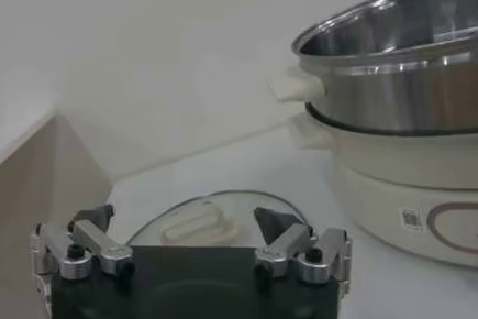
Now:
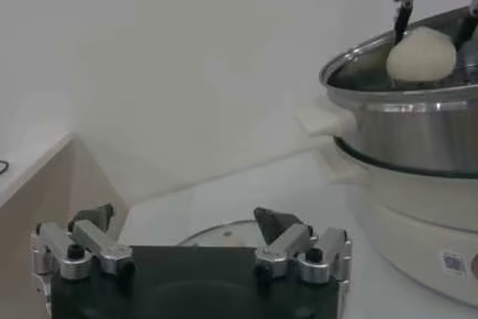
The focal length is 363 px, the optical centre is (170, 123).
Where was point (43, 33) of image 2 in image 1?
[22, 9]
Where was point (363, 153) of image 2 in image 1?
[330, 117]
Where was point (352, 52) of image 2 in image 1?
[324, 23]
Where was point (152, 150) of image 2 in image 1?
[134, 126]
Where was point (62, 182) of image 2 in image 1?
[45, 159]
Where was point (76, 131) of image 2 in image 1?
[57, 108]
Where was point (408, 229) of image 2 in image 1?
[372, 190]
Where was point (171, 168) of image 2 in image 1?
[154, 144]
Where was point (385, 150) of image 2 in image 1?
[349, 113]
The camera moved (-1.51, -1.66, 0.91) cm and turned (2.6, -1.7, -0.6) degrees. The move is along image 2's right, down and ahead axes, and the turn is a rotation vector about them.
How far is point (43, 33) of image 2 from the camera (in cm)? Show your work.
Match in image 1: (22, 9)
Lens distortion: small
Corrected for the turn = (22, 9) rotated by (-2.6, 1.7, 0.6) degrees = (37, 27)
Parallax in x = 37 - 43 = -6 px, too small to triangulate
Depth: about 74.2 cm
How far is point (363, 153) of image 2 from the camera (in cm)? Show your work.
Match in image 1: (330, 117)
Lens distortion: small
Corrected for the turn = (330, 117) rotated by (-2.6, 1.7, 0.6) degrees = (343, 135)
Parallax in x = 343 - 363 = -20 px
Pixels from centre = 343 - 170 = 173 px
Depth = (focal length * move right - pixels from centre * move ahead) / parallax = (363 * (-1.51) - 173 * 0.91) / (-20) = (-548.13 - 157.43) / (-20) = -705.56 / (-20) = 35.3 cm
